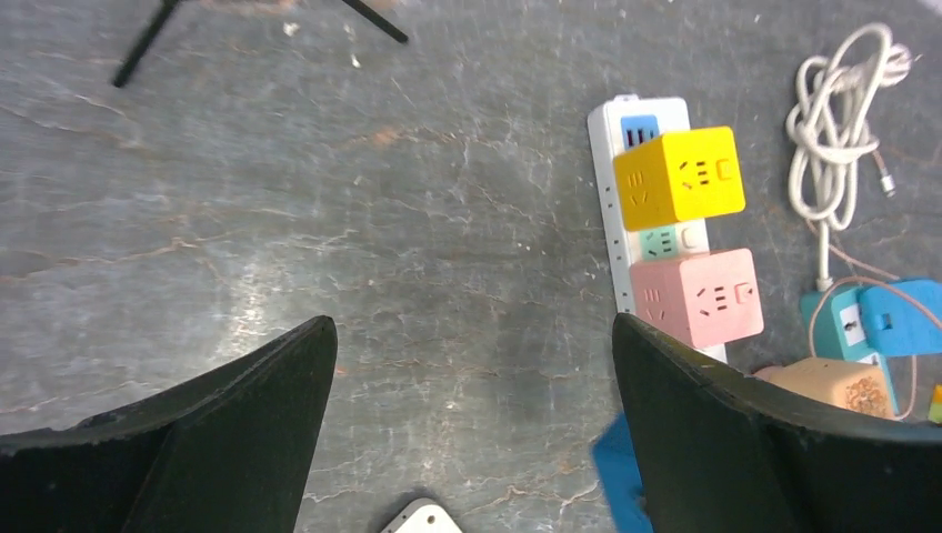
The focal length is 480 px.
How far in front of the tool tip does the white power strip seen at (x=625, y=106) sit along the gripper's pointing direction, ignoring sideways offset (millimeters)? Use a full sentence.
The axial distance from the jaws to the white power strip seen at (x=625, y=106) is 250 millimeters.
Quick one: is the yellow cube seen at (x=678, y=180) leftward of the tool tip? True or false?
False.
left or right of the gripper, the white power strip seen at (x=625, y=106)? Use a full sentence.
The side of the gripper that the white power strip seen at (x=625, y=106) is on is the right.
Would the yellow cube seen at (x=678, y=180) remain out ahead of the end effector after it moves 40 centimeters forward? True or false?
False.
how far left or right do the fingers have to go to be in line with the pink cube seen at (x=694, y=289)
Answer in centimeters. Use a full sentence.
Centering the tool tip on the pink cube seen at (x=694, y=289) calls for a sideways translation of 14.3 centimeters right.
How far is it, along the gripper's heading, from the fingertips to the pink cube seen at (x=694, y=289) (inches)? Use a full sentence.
Moving straight along its axis, the tool tip reaches the level of the pink cube seen at (x=694, y=289) after 4.1 inches.
